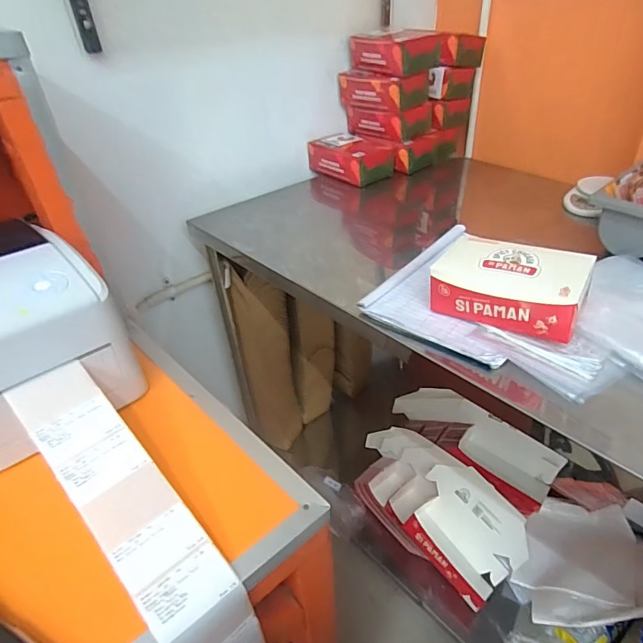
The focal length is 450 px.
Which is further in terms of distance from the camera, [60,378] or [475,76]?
[475,76]

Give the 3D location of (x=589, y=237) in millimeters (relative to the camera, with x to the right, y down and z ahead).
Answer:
(489, -151, 800)

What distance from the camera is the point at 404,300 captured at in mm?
638

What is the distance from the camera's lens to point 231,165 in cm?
100.0

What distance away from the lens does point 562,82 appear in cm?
104.0

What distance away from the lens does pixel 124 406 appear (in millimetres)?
496

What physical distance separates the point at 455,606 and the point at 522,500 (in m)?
0.290

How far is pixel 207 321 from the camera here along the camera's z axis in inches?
42.49

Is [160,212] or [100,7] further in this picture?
[160,212]

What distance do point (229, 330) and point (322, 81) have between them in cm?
59.6

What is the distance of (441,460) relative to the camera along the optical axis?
3.594ft

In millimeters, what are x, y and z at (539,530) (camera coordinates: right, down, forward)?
(573, 550, 1101)

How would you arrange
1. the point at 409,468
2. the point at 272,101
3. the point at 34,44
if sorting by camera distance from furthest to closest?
the point at 409,468 → the point at 272,101 → the point at 34,44

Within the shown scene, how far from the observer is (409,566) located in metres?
1.050

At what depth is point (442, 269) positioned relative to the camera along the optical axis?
0.562 meters

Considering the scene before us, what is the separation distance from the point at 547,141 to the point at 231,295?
0.848 metres

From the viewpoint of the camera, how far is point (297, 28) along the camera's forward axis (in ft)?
3.293

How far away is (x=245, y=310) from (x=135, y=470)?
66.4 centimetres

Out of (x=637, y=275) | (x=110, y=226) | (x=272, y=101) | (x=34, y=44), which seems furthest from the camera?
(x=272, y=101)

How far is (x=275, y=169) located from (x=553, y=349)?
75.9 centimetres

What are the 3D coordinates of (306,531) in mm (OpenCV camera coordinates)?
(-12, 176, 366)

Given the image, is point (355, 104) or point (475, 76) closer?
point (355, 104)

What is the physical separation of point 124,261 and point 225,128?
33.3cm
